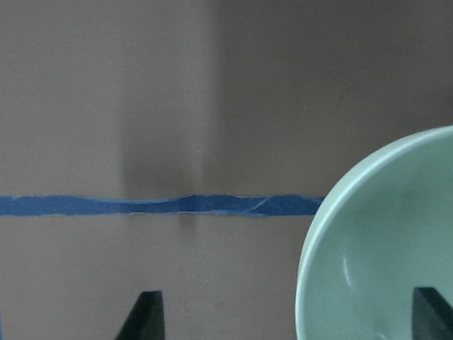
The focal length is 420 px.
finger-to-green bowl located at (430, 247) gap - 3.4 in
